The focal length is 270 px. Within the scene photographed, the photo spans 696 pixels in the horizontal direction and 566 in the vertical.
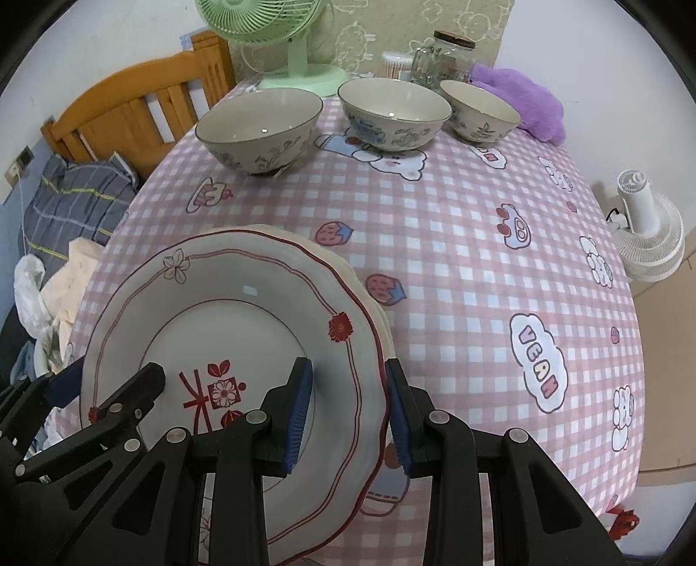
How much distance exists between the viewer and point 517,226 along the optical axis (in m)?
0.246

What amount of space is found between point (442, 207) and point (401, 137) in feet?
0.270

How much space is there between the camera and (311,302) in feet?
0.408

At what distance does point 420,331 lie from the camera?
0.194m

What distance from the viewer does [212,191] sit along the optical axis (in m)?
0.247

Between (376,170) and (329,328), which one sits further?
(376,170)

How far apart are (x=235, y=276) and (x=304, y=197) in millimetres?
138

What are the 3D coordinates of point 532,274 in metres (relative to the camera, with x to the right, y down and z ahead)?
(0.187, -0.024, 0.221)

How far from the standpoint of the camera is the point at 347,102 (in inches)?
8.30

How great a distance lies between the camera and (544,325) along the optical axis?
200 mm

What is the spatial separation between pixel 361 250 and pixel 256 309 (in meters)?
0.113

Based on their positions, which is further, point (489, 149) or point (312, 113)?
point (489, 149)

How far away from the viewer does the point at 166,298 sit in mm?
136

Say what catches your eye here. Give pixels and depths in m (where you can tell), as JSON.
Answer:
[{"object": "cream plate", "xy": [370, 301]}, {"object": "red-trimmed plate", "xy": [226, 331], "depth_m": 0.135}]

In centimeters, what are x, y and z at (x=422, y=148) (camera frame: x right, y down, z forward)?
(9.6, -18.8, 28.9)

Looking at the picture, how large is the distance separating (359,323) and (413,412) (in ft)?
0.147

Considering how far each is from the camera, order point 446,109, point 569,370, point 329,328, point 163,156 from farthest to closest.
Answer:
1. point 163,156
2. point 446,109
3. point 569,370
4. point 329,328

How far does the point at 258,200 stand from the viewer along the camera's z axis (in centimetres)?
24.2
